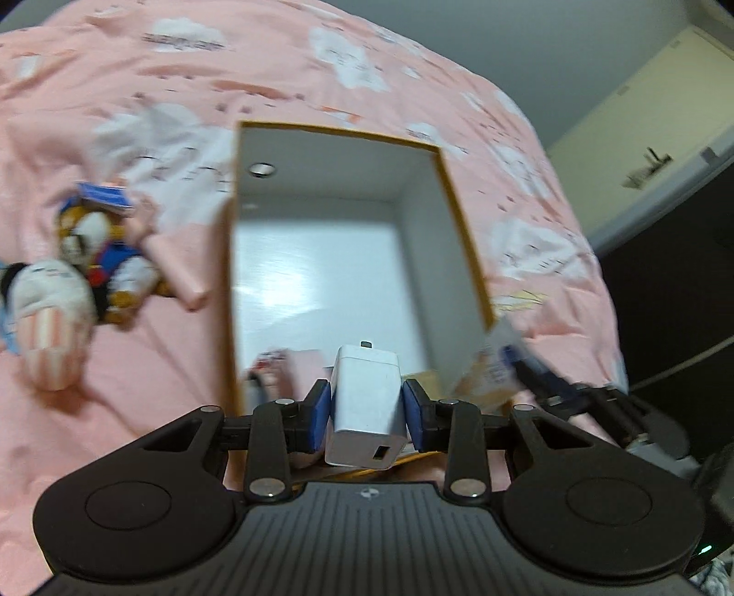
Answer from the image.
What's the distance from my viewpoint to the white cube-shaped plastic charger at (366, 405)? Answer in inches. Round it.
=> 5 inches.
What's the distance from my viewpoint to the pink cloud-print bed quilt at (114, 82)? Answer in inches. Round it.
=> 12 inches.
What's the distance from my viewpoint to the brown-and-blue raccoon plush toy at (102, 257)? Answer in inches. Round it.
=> 9 inches.
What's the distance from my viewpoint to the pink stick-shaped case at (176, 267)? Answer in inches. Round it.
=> 11 inches.
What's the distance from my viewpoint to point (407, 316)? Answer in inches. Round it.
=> 15 inches.
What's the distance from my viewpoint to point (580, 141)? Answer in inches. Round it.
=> 77 inches.
